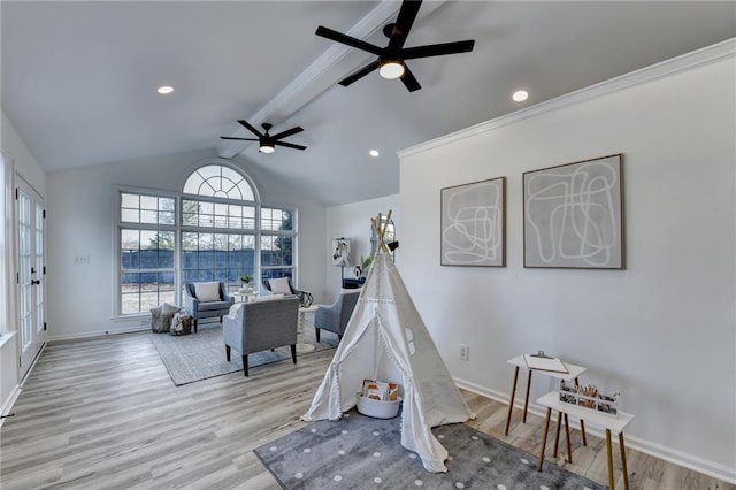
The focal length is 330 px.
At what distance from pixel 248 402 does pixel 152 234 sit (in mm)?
4541

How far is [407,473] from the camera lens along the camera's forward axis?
2.14m

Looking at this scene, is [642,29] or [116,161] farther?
[116,161]

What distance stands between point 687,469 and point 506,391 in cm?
122

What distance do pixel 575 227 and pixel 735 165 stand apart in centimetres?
93

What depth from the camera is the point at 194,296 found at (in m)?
6.09

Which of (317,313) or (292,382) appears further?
(317,313)

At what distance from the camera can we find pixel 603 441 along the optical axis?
8.16ft

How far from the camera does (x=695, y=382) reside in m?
2.18

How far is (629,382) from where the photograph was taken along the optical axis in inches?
95.7

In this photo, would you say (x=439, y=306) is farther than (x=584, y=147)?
Yes

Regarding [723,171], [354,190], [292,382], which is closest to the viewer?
[723,171]

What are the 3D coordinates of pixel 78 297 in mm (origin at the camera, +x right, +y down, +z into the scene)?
(-4660, 843, 5383)

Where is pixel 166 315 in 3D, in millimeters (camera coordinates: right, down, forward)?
(-3443, 1206, 5699)

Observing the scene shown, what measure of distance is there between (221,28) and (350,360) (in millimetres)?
2894

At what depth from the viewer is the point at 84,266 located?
5.47m

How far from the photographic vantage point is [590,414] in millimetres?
1992

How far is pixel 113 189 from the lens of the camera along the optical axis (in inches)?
225

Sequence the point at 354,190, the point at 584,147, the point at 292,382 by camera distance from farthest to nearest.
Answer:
1. the point at 354,190
2. the point at 292,382
3. the point at 584,147

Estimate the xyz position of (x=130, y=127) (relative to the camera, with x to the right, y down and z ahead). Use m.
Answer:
(-2.96, -1.47, 4.16)

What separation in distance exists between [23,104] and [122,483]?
3093 mm

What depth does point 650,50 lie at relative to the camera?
262cm

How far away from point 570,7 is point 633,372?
2.67m
